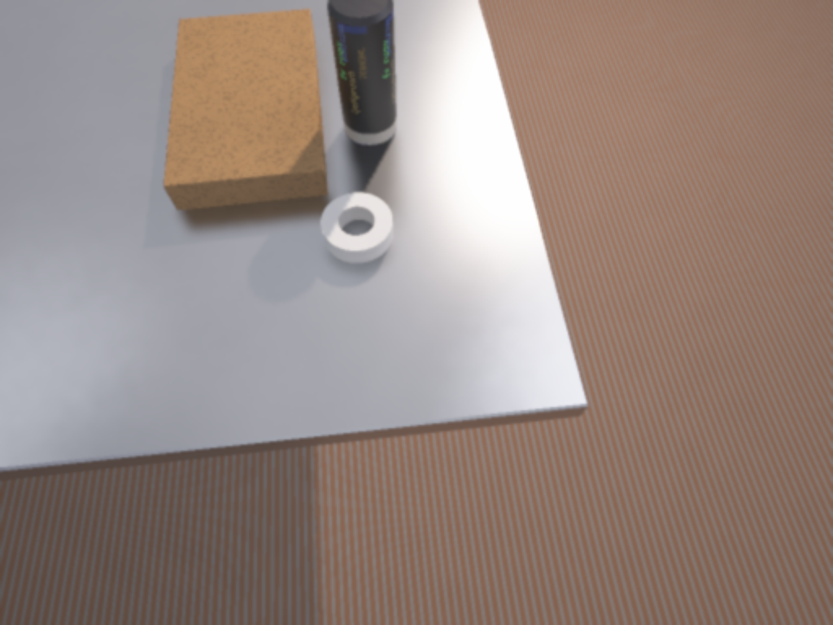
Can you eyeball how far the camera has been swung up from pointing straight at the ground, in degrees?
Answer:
28
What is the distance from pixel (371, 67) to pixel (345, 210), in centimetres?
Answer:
12.0
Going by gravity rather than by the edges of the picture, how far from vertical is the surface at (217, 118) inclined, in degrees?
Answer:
90
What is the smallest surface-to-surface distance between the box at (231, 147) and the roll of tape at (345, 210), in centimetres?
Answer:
2.2
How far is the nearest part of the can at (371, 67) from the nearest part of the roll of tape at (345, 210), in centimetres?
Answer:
7.1
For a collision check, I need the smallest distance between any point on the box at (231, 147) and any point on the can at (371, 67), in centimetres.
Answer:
2.1
